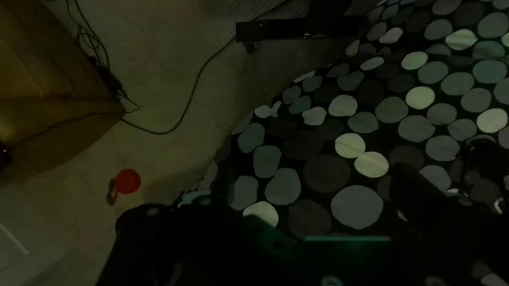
[request] how wide the red ball @ x=128, y=179 is, in meters?
[reply] 0.14
